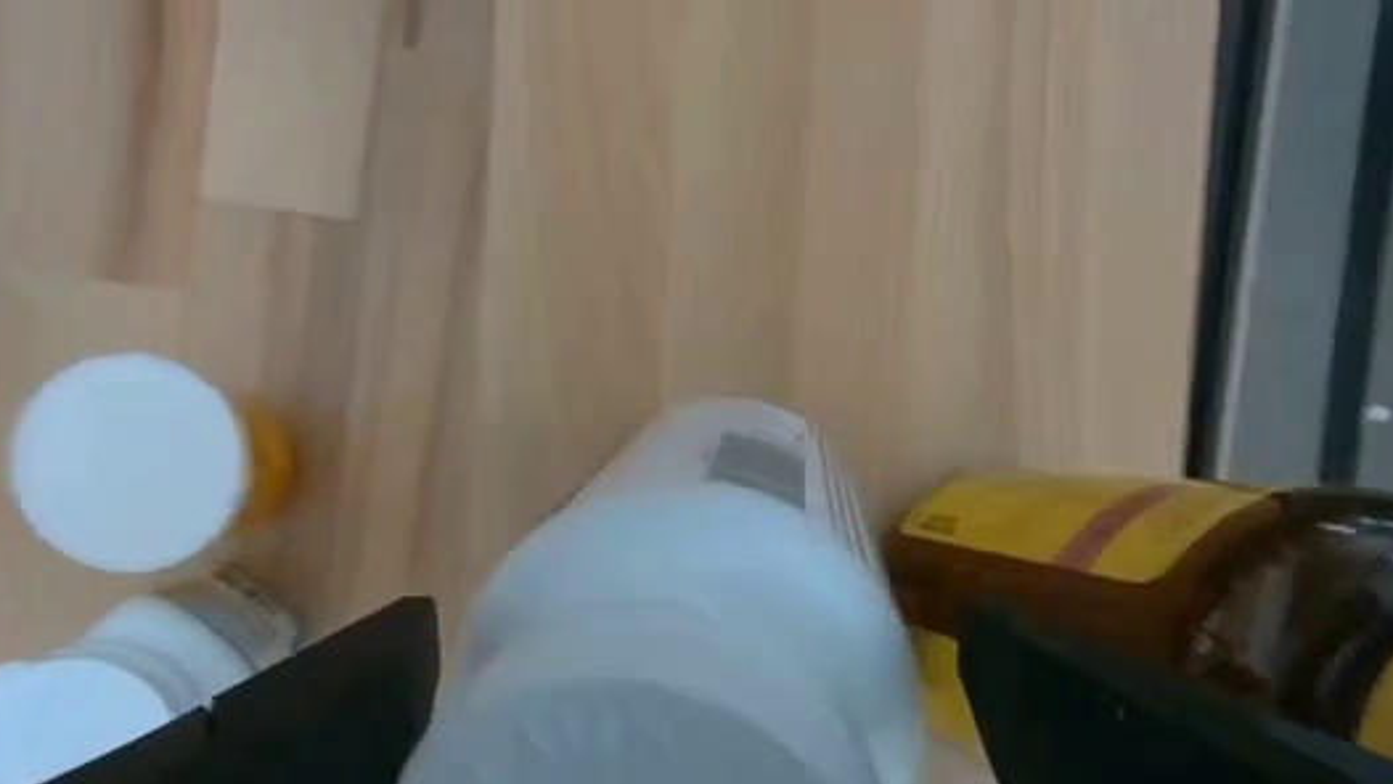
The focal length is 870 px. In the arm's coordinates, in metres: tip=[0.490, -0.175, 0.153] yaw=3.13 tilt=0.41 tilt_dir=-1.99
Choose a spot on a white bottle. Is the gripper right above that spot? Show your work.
White bottle: pixel (673, 716)
Spot straight below the gripper: (712, 629)
Gap right in the image ~ -0.014 m
Gap up in the image ~ 0.000 m
Image right, in the arm's axes = (cos(yaw), sin(yaw)) = (cos(3.13), sin(3.13)) = (-1.000, 0.012)
Image up, in the arm's axes = (-sin(yaw), cos(yaw)) = (-0.012, -1.000)
Move = gap right * image right + gap up * image up = -0.014 * (-1.000, 0.012) + 0.000 * (-0.012, -1.000) = (0.014, 0.000) m
Goal = tip + move = (0.490, -0.175) + (0.014, 0.000) = (0.504, -0.175) m
Distance to move = sqrt(0.014**2 + 0.000**2) = 0.014 m
Lined up (within 0.02 m)? 0.014 < 0.02, so yes
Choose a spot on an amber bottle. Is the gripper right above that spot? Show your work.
Amber bottle: pixel (1163, 573)
Spot straight below the gripper: (712, 629)
Gap right in the image ~ 0.077 m
Gap up in the image ~ 0.005 m
Image right, in the arm's axes = (cos(yaw), sin(yaw)) = (cos(3.13), sin(3.13)) = (-1.000, 0.012)
Image up, in the arm's axes = (-sin(yaw), cos(yaw)) = (-0.012, -1.000)
Move = gap right * image right + gap up * image up = 0.077 * (-1.000, 0.012) + 0.005 * (-0.012, -1.000) = (-0.077, -0.004) m
Goal = tip + move = (0.490, -0.175) + (-0.077, -0.004) = (0.413, -0.179) m
Distance to move = sqrt((-0.077)**2 + (-0.004)**2) = 0.077 m
Lined up (within 0.02 m)? 0.077 >= 0.02, so no
